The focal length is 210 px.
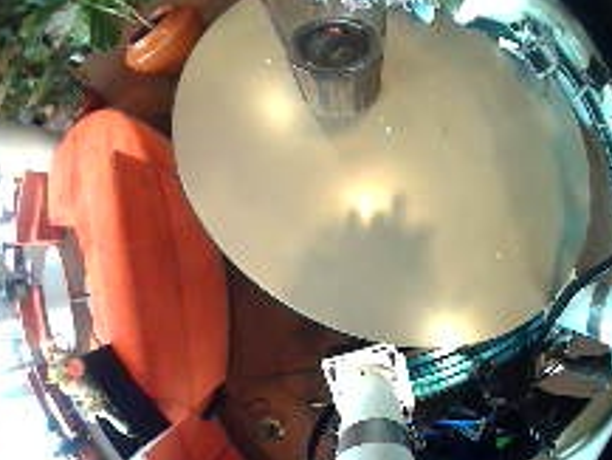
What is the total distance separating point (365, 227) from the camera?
269 mm

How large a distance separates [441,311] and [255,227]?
279 mm

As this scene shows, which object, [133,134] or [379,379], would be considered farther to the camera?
[133,134]

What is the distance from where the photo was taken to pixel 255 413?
0.932 meters

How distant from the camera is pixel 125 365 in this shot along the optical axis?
0.462 meters

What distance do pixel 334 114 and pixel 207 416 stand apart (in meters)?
1.481

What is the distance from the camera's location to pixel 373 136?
0.278 metres

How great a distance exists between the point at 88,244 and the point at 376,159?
3.764 ft

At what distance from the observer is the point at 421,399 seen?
0.290 meters

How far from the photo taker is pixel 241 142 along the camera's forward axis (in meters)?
0.313

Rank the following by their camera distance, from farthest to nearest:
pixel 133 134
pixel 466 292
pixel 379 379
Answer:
1. pixel 133 134
2. pixel 379 379
3. pixel 466 292

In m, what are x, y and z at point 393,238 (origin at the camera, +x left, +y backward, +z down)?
(-0.111, -0.262, 0.009)

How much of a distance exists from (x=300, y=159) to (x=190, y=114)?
0.801 ft

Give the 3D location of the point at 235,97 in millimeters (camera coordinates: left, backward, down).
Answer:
(115, -324, -234)

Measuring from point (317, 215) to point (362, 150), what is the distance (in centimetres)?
10.8

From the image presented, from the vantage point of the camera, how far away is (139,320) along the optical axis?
51.0 cm

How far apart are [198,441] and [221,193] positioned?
4.489 feet

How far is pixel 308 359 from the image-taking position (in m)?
0.917

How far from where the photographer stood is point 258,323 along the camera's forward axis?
38.38 inches

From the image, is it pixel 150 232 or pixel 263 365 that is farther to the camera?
pixel 263 365

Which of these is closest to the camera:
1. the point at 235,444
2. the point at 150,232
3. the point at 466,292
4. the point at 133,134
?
the point at 466,292

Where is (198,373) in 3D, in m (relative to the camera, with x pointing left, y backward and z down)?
(0.450, -0.704, 0.617)

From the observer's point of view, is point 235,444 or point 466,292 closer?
point 466,292
